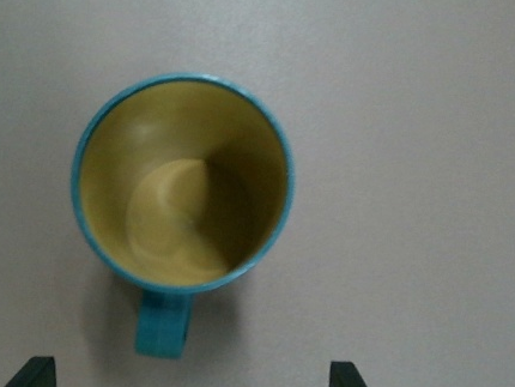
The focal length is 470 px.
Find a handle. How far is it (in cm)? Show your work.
Pixel: (164, 313)
Opposite edges: (139, 321), (187, 327)
Span in pixels = √((187 − 139)² + (327 − 321)²) = 48 px
Physical span ≈ 1.8 cm
Distance from the camera = focal length × physical span ÷ span in pixels = 470 × 1.8 ÷ 48 = 17.6 cm
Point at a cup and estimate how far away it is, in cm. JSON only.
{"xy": [183, 175], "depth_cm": 26.3}
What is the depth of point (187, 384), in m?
0.243
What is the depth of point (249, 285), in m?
0.256
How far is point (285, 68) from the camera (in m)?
0.283
